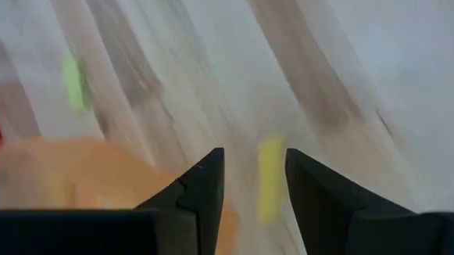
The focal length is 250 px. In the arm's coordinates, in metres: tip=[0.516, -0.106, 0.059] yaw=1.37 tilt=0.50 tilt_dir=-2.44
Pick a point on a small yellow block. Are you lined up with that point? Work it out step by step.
Small yellow block: pixel (269, 177)
Where the gripper would land: (285, 138)
Offset right in the image ≈ -0.010 m
Offset up in the image ≈ -0.027 m
Image right, in the arm's axes = (cos(yaw), sin(yaw)) = (cos(1.37), sin(1.37)) = (0.199, 0.980)
Image up, in the arm's axes = (-sin(yaw), cos(yaw)) = (-0.980, 0.199)
Move = offset right * image right + offset up * image up = -0.010 * (0.199, 0.980) + (-0.027) * (-0.980, 0.199) = (0.024, -0.015) m
Goal = tip + move = (0.516, -0.106) + (0.024, -0.015) = (0.540, -0.121) m
Length of the move = sqrt(0.024^2 + (-0.015)^2) = 0.028 m
Lined up (within 0.02 m)? 0.028 >= 0.02, so no
